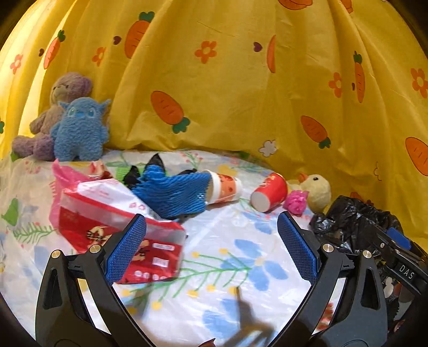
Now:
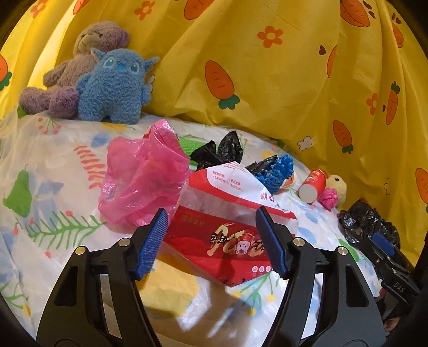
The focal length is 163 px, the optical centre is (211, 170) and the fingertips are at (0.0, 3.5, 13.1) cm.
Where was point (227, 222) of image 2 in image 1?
[101, 224]
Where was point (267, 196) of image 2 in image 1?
[136, 205]
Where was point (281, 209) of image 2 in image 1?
[152, 218]
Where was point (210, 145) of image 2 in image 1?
[133, 169]
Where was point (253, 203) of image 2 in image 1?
[122, 211]
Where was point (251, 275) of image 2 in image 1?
[134, 278]
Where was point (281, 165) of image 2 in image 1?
[146, 176]
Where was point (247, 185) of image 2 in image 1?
[116, 196]
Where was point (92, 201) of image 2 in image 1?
[52, 217]
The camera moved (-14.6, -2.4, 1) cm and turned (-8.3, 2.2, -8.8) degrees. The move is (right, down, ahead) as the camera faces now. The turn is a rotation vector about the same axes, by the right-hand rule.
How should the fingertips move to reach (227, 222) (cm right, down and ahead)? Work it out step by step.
Match in image 1: (101, 224)
Lens distortion: too large to triangulate
Estimated depth ~ 12.6 cm
Right of the camera ~ 1.3 cm
Down from the camera ~ 4.2 cm
Offset = (right, down, depth) - fingertips = (1.3, 4.2, 12.6) - (0.0, 3.5, 13.1) = (1.3, 0.7, -0.5) cm
Between the fingers? yes
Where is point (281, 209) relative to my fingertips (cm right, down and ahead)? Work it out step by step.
Match in image 1: (152, 218)
Lens distortion: small
Without the rotation = (152, 218) rotated by (8.3, -2.2, 8.8) degrees = (142, 184)
Disparity in x = 142 - 281 = -139 px
Pixels from centre = 142 - 211 = -69 px
Depth = (focal length * move right - pixels from centre * move ahead) / disparity = (163 * (-14.6) - (-69) * 1) / (-139) = (-2379.8 - (-69)) / (-139) = -2310.8 / (-139) = 16.6 cm
Right of the camera ~ 7.7 cm
Down from the camera ~ 4.4 cm
Offset = (right, down, depth) - fingertips = (7.7, 4.4, 16.6) - (0.0, 3.5, 13.1) = (7.7, 0.9, 3.5) cm
Between the fingers? no
